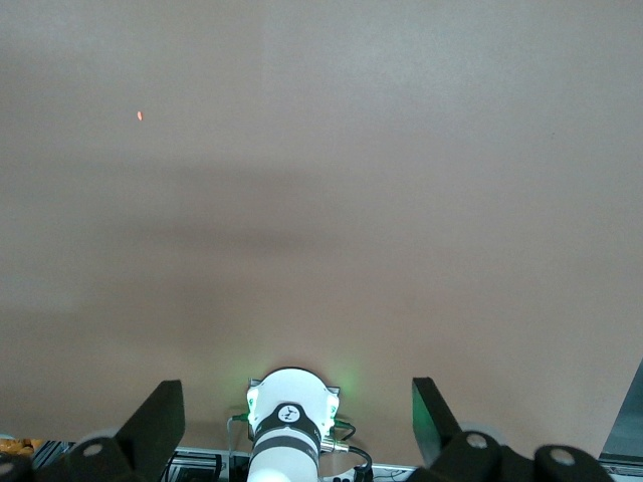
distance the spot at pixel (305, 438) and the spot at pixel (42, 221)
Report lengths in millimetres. 603 millimetres
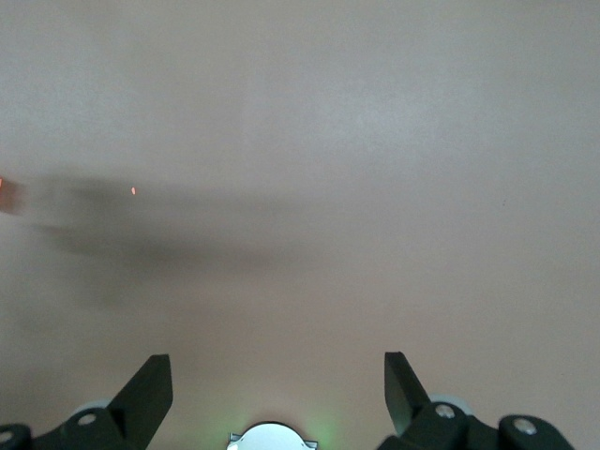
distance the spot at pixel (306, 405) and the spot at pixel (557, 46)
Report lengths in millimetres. 791 millimetres
